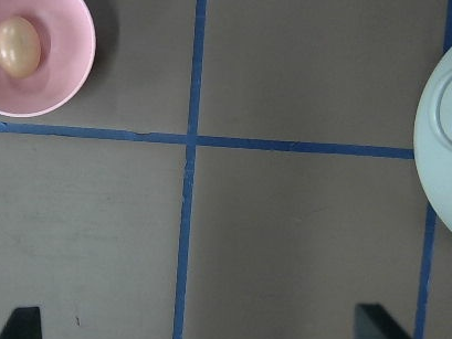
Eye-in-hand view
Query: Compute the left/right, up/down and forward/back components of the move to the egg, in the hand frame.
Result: Left 14.1 centimeters, up 11.0 centimeters, forward 33.2 centimeters
